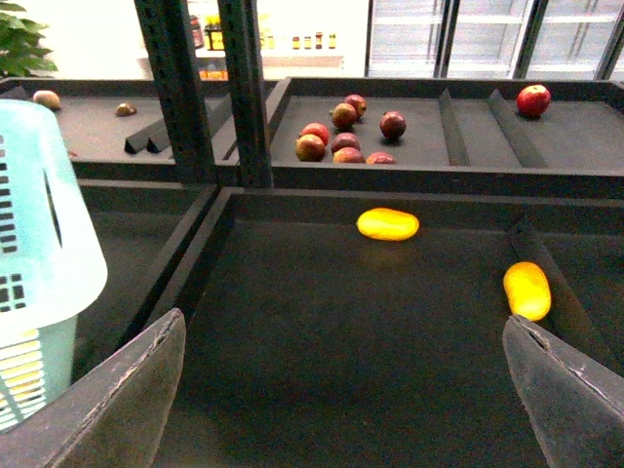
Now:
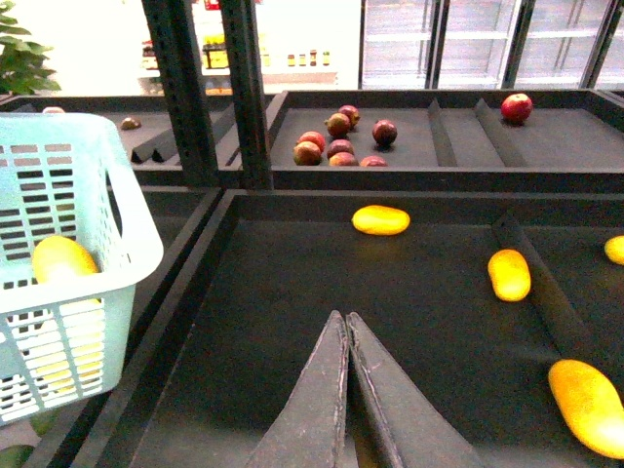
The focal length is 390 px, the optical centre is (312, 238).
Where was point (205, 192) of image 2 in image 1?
[199, 189]
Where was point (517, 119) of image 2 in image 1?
[533, 112]
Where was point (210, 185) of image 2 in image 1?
[205, 182]
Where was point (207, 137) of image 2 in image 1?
[201, 129]
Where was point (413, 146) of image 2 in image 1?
[423, 141]
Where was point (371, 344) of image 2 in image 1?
on the gripper
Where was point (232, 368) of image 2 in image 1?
[223, 392]
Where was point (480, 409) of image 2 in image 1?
[495, 449]
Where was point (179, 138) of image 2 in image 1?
[171, 130]
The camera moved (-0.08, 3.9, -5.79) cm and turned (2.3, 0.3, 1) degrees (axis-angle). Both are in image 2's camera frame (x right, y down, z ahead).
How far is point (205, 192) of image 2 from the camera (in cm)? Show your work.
Match in image 1: (199, 189)
Lens distortion: small
Without the rotation = (199, 189) rotated by (-2.3, -0.3, -1) degrees = (197, 207)
Disparity in y = 207 - 192 = 15 px
Pixels from centre = 207 - 238 = -31 px
Depth = (focal length × move down - pixels from centre × move ahead) / disparity = (390 × 3.9 - (-31) × (-5.79)) / 15 = (1521 - 179.49) / 15 = 1341.51 / 15 = 89.4 cm
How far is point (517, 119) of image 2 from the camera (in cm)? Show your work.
Match in image 1: (533, 112)
Lens distortion: small
Without the rotation = (533, 112) rotated by (-2.3, -0.3, -1) degrees = (526, 126)
Disparity in x = 526 - 517 = 9 px, too small to triangulate
Depth ≈ 131.8 cm
